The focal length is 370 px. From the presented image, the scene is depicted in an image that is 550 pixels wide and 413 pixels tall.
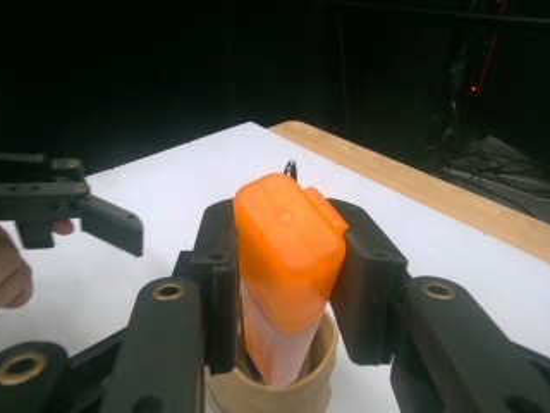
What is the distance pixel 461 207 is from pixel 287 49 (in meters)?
1.112

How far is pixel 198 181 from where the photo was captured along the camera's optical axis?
48.2 centimetres

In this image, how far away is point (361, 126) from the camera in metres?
1.577

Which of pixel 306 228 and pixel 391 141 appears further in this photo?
pixel 391 141

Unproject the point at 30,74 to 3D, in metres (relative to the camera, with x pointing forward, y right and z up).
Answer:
(0.765, -0.534, 0.287)

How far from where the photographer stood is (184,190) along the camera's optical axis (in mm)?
466

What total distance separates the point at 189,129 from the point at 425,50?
928 mm

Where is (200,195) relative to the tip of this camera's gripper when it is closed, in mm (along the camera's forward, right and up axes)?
(344, -92, 22)

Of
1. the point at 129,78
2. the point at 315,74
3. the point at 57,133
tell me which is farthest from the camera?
the point at 315,74

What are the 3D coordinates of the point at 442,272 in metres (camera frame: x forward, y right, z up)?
(0.354, 0.152, -0.060)

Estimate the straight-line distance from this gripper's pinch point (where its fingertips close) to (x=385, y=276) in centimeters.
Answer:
4.6

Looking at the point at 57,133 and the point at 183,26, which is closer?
the point at 57,133

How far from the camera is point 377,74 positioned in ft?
4.833

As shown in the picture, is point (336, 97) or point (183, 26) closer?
point (183, 26)

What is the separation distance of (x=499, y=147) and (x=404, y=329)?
2331 mm

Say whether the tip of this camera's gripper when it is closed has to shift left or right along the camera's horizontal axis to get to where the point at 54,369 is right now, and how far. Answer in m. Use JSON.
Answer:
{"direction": "left", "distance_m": 0.029}

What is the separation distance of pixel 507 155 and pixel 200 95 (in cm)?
164.6

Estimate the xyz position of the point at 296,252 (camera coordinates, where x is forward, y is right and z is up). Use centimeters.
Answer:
(8.1, 0.4, -1.0)

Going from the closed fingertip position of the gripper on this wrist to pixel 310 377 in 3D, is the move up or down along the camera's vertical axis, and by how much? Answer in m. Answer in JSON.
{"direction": "down", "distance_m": 0.074}

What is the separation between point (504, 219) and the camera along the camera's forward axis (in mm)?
454

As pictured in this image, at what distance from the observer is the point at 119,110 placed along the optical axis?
0.960 meters

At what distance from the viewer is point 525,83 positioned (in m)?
1.724

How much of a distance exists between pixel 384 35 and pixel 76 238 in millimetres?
1355

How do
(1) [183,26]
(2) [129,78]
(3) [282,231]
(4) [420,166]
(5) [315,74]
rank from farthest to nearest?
(4) [420,166]
(5) [315,74]
(1) [183,26]
(2) [129,78]
(3) [282,231]

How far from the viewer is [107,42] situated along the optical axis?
0.877 metres

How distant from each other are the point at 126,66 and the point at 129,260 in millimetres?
753

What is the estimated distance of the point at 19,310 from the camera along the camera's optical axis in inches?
11.88
